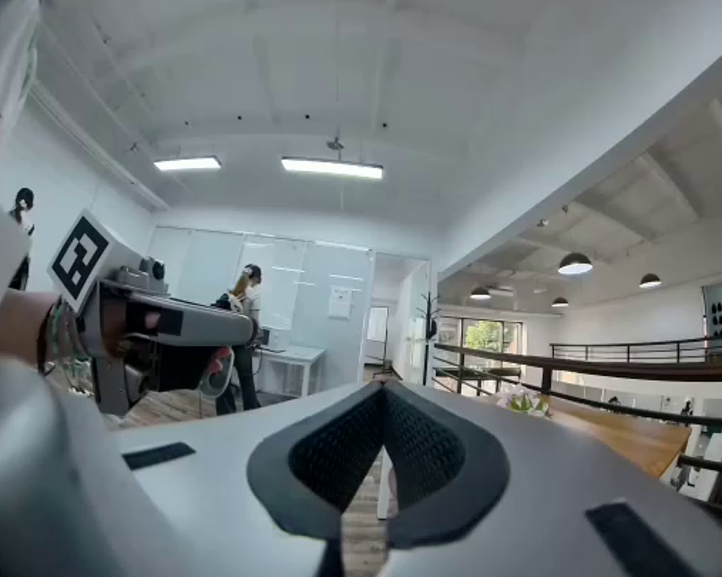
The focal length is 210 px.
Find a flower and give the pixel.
521,403
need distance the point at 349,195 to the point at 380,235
approx 0.93 meters
